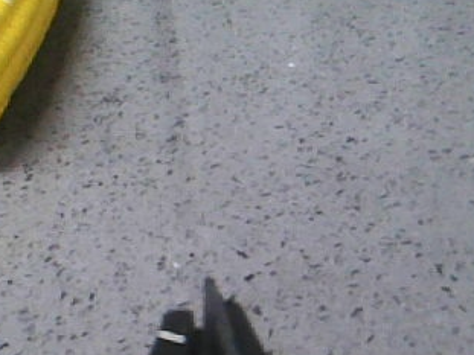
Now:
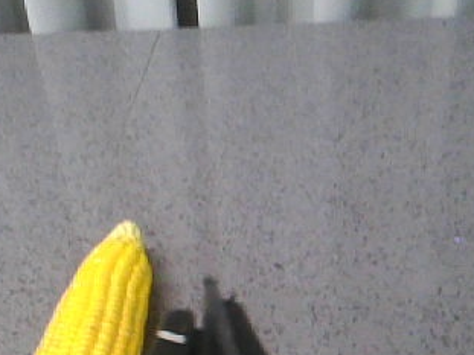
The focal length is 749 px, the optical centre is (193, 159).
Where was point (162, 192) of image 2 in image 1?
out of view
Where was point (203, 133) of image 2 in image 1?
out of view
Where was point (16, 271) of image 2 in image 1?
out of view
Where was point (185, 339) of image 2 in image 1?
on the gripper
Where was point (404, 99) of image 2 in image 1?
out of view
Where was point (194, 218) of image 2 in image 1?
out of view
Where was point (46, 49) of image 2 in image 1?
out of view
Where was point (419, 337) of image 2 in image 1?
out of view
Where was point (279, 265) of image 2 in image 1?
out of view
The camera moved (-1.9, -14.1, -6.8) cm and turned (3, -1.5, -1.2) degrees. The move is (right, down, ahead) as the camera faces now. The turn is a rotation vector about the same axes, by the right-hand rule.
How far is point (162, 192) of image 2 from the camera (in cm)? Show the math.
Match in image 1: out of view, so can't triangulate
Estimated depth ~ 51.1 cm
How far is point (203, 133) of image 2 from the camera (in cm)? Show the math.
Match in image 1: out of view, so can't triangulate
Estimated depth ~ 57.3 cm
